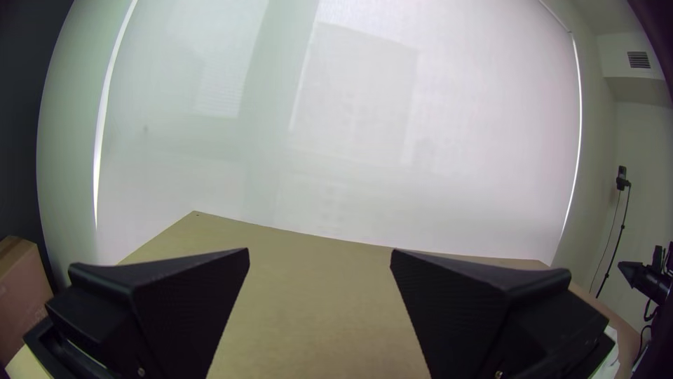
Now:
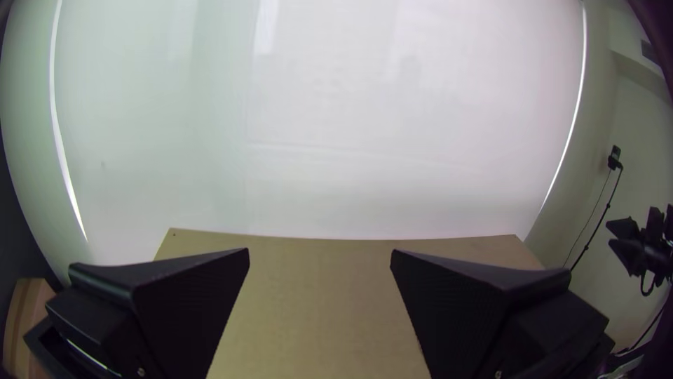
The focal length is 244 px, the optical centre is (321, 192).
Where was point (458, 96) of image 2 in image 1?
[474, 110]
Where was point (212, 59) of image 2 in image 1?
[272, 54]
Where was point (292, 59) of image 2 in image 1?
[338, 64]
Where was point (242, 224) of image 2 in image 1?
[270, 216]
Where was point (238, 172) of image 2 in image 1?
[277, 157]
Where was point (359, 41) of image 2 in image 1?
[391, 57]
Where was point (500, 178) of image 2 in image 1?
[518, 196]
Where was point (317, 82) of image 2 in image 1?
[357, 85]
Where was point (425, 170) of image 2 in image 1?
[451, 178]
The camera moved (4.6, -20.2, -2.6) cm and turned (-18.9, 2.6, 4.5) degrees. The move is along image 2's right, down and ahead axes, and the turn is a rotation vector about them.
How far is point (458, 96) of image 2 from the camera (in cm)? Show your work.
In image 1: (474, 110)
Lens distortion: too large to triangulate
Depth by eye ≈ 50.0 cm
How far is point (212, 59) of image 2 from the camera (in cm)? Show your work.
In image 1: (272, 54)
Lens distortion: too large to triangulate
Depth by eye ≈ 39.4 cm
